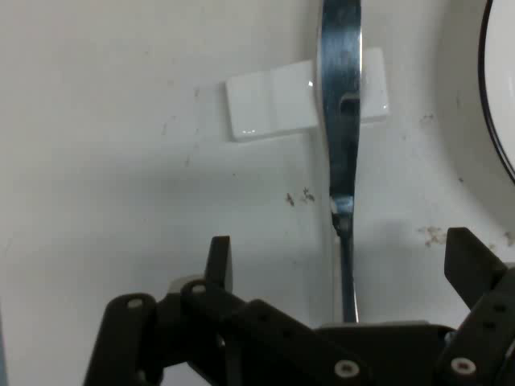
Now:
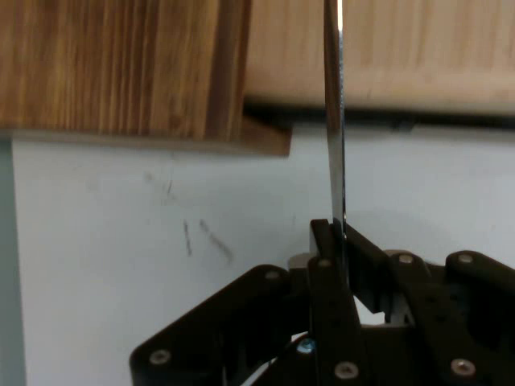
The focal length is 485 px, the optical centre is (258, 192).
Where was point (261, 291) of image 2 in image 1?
moved
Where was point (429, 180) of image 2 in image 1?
out of view
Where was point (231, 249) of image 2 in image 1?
out of view
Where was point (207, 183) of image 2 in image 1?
out of view
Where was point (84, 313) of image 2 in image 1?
[95, 29]
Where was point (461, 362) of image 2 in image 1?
on the gripper
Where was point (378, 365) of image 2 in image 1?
on the gripper
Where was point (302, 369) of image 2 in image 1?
on the gripper
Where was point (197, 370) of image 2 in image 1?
on the gripper
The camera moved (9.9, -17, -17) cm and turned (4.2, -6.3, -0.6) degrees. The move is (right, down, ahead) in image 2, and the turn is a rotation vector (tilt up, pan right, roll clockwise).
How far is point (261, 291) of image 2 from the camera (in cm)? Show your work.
In image 1: it moved, so can't triangulate
Estimated depth: about 13.4 cm
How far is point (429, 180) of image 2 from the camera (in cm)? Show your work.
In image 1: out of view, so can't triangulate
Estimated depth: about 35.3 cm
